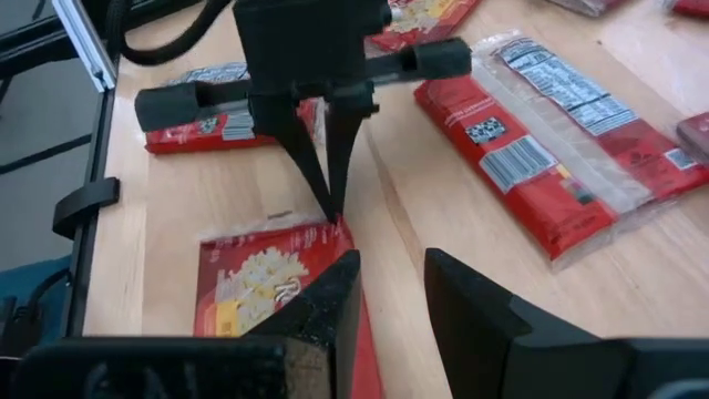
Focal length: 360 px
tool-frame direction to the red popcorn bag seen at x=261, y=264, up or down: down
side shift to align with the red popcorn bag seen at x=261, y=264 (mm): left 71
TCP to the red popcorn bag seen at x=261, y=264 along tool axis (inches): 4.2
